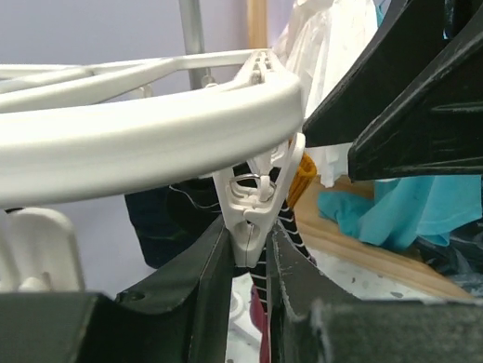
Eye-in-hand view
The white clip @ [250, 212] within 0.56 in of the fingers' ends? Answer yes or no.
No
